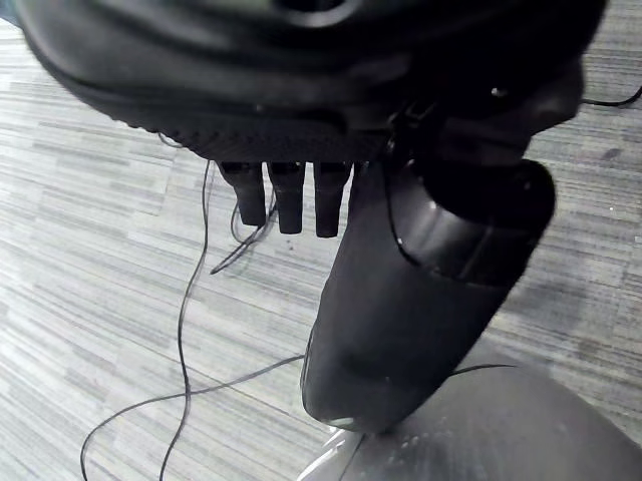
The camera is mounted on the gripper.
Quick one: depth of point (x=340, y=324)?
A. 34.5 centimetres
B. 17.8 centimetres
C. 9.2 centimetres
C
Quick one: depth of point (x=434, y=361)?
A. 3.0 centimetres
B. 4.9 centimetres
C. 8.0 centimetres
C
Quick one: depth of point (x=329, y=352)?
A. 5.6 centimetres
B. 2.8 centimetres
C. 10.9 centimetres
C
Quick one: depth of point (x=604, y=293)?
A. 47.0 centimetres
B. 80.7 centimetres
A
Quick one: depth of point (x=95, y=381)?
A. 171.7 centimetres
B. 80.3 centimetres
B
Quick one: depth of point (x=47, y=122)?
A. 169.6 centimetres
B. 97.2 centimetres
B
